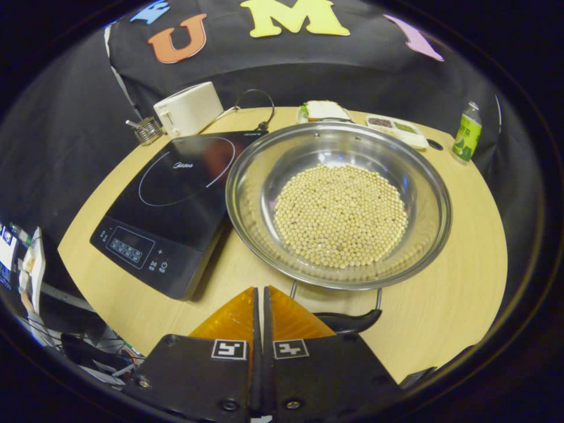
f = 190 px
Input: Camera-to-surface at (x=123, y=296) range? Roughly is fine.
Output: 19 cm.
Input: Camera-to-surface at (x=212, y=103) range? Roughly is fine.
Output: 50 cm.
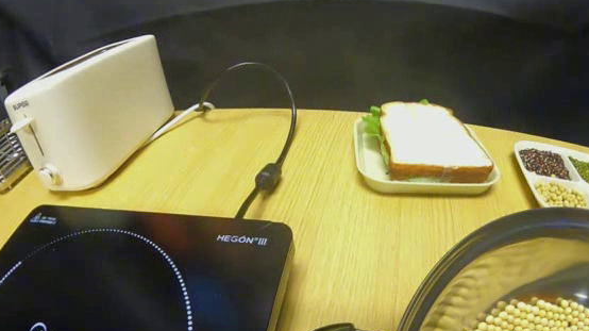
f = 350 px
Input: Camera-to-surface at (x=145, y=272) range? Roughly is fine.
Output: 18 cm.
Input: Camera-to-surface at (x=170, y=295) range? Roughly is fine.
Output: 16 cm.
